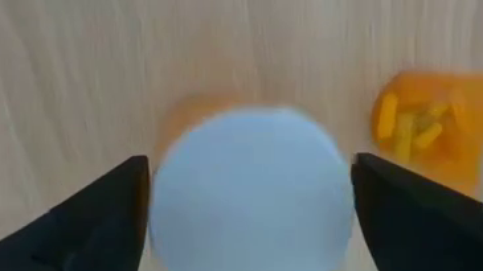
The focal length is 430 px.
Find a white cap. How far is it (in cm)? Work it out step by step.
Location: (250, 217)
Edges: (151, 210), (352, 210)
Size in pixels = 352 − 151 = 201 px
Real size ≈ 4.2 cm
Distance from the camera = focal length × real size ÷ size in pixels = 430 × 4.2 ÷ 201 = 9.0 cm
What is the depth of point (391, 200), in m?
0.086
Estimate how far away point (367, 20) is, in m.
0.156
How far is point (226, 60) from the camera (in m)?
0.152
